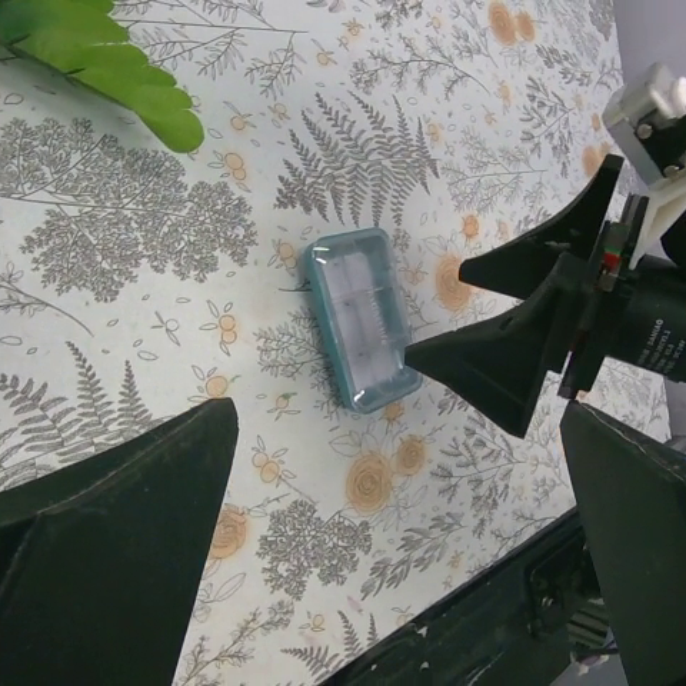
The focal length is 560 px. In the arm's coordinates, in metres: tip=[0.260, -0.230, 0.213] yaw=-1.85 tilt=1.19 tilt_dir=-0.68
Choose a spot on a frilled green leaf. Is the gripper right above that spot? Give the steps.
Frilled green leaf: at (70, 36)
Going straight down, the gripper lands at: (138, 421)
Gap right in the picture ≈ -0.056 m
Gap up in the picture ≈ 0.166 m
Picture right, in the arm's axes = (cos(yaw), sin(yaw)) = (cos(-1.85), sin(-1.85)) = (-0.276, -0.961)
Picture up, in the arm's axes = (-sin(yaw), cos(yaw)) = (0.961, -0.276)
Move = gap right · picture right + gap up · picture up = -0.056 · (-0.276, -0.961) + 0.166 · (0.961, -0.276) = (0.175, 0.008) m
Goal = tip + move = (0.260, -0.230) + (0.175, 0.008) = (0.435, -0.222) m
Distance to move = √(0.175² + 0.008²) = 0.175 m
Lined up (within 0.02 m)? 0.175 ≥ 0.02, so no
